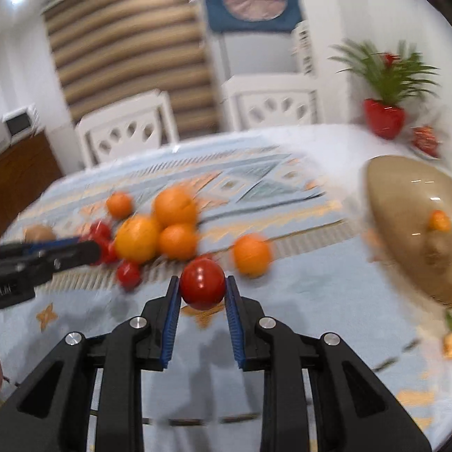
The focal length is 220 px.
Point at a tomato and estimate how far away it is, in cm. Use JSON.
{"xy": [201, 280], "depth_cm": 10.7}
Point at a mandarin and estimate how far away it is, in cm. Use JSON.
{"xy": [252, 253], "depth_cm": 18.2}
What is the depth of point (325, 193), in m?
0.27
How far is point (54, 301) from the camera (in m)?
0.22
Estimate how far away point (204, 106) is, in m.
1.58
